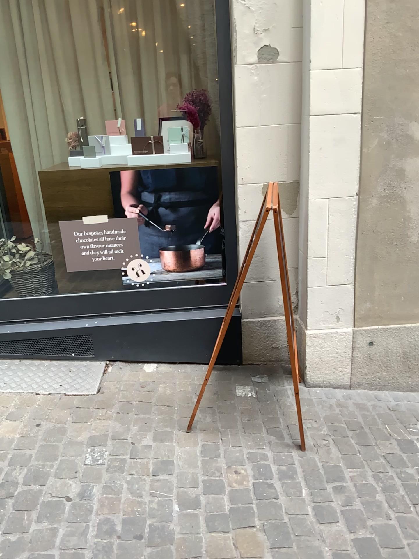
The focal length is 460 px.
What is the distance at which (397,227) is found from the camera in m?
2.41

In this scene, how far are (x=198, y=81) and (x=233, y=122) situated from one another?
615 millimetres

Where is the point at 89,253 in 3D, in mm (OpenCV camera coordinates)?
(-685, -115, 2670)

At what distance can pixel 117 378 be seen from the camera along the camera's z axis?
2654 mm

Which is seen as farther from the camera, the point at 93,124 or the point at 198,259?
the point at 93,124

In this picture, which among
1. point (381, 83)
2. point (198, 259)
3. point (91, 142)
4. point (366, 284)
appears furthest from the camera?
point (91, 142)

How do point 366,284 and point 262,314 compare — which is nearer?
point 366,284

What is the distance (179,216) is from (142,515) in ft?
4.96

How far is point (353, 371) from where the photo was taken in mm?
2691

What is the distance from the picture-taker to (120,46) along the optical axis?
2.87 m

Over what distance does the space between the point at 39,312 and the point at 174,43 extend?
6.03ft

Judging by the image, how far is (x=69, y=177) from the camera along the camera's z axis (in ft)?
8.58

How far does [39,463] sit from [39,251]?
1.61 m

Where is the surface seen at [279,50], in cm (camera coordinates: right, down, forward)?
(35, -111, 231)

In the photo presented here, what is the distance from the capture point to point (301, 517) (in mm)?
1839

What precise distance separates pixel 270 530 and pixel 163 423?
741 millimetres

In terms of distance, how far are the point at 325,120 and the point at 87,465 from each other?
1940 millimetres

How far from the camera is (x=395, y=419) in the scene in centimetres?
245

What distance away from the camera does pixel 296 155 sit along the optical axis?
247 centimetres

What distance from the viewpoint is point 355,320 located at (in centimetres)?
260

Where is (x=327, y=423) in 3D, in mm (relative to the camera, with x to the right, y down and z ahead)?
(612, 774, 2391)

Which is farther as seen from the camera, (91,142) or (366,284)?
(91,142)

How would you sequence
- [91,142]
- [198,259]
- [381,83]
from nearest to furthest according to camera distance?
[381,83], [198,259], [91,142]
